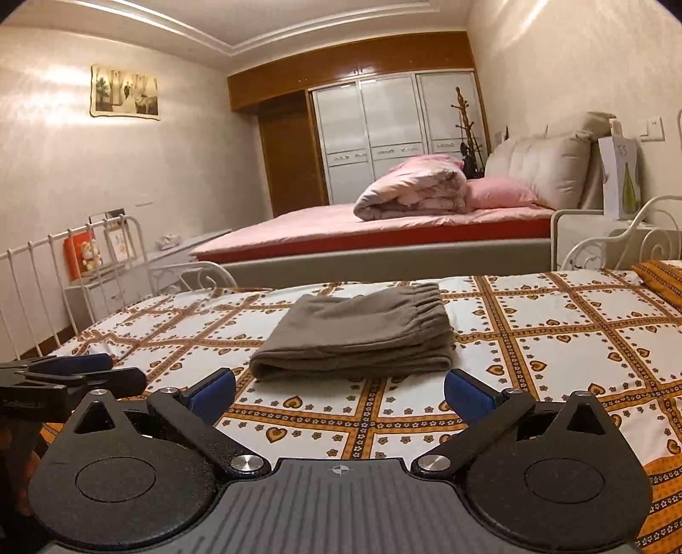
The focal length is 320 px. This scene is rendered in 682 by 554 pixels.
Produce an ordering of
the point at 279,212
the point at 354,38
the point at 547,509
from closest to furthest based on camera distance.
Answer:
the point at 547,509
the point at 354,38
the point at 279,212

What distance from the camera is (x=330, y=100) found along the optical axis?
3.575m

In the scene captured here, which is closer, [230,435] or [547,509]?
[547,509]

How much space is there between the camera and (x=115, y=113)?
80.44 inches

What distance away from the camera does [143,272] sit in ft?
7.056

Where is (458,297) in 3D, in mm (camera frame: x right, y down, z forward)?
(254, 3, 673)

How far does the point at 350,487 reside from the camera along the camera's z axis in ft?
0.170

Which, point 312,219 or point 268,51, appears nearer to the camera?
point 312,219

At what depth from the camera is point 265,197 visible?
4.549 meters

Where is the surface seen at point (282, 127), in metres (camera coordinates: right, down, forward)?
(-0.870, -2.419, 4.057)

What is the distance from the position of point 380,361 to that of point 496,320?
259 mm

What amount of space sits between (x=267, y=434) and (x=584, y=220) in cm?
128.0

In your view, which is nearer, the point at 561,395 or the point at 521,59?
the point at 561,395

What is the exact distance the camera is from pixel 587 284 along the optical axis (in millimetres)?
603

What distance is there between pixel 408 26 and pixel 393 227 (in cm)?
343.2

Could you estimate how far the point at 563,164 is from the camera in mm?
1095

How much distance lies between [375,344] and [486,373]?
16.4 centimetres

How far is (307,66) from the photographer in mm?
3416

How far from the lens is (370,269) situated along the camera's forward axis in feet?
4.596

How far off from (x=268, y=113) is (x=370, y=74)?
1.636m

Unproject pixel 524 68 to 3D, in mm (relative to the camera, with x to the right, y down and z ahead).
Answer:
(1383, -1733, 1658)

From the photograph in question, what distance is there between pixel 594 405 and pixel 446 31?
4.530 meters

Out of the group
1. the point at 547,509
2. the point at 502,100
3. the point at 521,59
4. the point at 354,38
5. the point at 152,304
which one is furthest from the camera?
the point at 354,38
